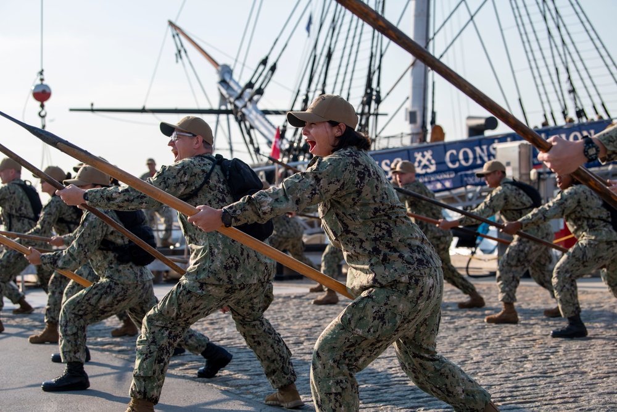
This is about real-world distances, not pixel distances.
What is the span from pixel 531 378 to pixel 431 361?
2172mm

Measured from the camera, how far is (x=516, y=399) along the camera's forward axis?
17.0 feet

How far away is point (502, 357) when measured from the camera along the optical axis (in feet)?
22.2

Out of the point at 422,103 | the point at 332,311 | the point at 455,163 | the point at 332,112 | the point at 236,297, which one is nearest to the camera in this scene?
the point at 332,112

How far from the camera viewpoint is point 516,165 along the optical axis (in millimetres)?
13406

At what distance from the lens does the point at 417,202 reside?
10539 mm

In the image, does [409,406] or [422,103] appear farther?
[422,103]

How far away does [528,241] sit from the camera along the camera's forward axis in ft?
30.0

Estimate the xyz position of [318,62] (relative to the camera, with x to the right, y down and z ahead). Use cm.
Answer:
(33, -463, 2467)

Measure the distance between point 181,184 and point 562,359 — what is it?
387cm

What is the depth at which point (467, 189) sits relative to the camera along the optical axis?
54.2 ft

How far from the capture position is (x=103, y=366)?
6656 mm

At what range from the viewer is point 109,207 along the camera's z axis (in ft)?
14.8

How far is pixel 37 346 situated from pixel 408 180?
16.9 feet

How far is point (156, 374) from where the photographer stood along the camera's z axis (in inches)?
180

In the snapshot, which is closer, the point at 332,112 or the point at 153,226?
the point at 332,112

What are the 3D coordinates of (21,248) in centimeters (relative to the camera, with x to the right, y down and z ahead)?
(-227, 33, 602)

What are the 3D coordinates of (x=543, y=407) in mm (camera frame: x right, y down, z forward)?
(1534, 1311, 4969)

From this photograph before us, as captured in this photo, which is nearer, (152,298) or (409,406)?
(409,406)

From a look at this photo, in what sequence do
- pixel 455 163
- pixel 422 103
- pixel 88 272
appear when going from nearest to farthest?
pixel 88 272, pixel 455 163, pixel 422 103

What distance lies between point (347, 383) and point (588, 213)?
16.5ft

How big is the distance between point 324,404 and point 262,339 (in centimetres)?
148

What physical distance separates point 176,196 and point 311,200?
1.31m
